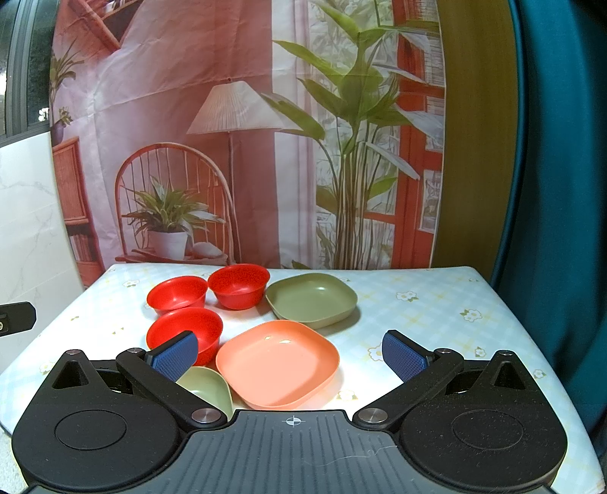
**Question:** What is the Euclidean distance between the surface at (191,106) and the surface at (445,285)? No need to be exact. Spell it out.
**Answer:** seventy-three centimetres

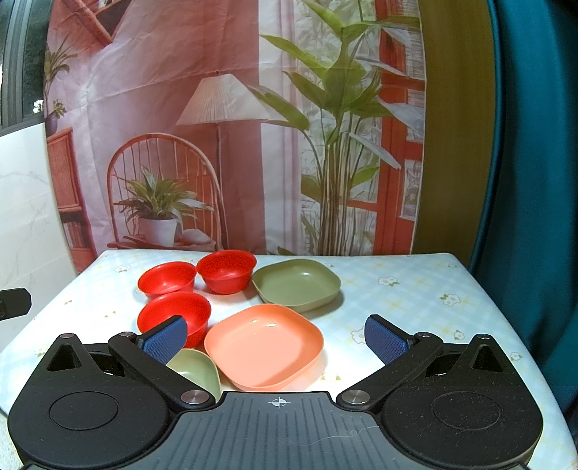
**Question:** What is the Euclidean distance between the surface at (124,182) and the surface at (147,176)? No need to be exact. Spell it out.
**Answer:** ten centimetres

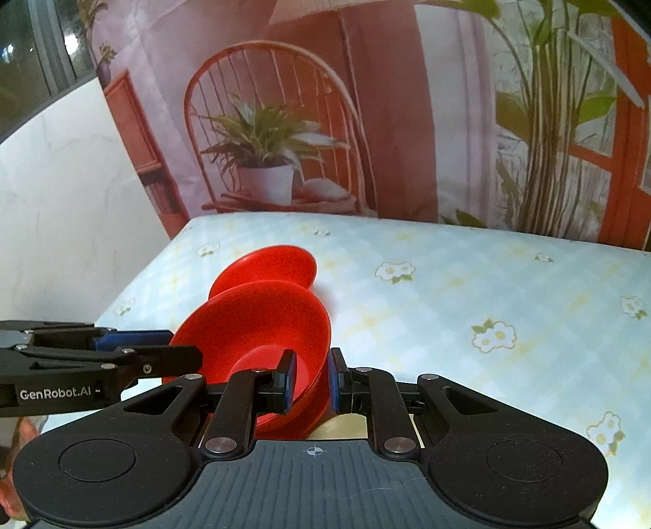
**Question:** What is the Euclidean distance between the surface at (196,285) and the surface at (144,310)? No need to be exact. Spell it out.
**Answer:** nine centimetres

